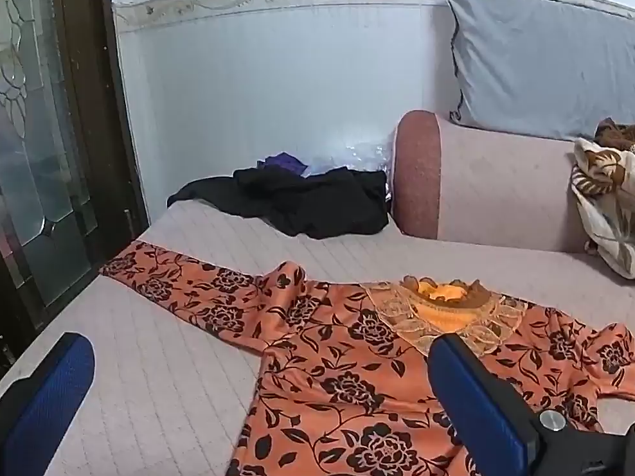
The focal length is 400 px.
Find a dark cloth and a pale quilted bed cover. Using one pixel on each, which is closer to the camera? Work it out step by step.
Dark cloth: at (336, 202), depth ≈ 75.4 cm
Pale quilted bed cover: at (139, 464), depth ≈ 35.5 cm
Comparison: 35.5 < 75.4
Answer: pale quilted bed cover
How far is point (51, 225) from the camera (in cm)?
95.4
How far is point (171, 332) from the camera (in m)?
0.547
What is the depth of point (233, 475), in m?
0.328
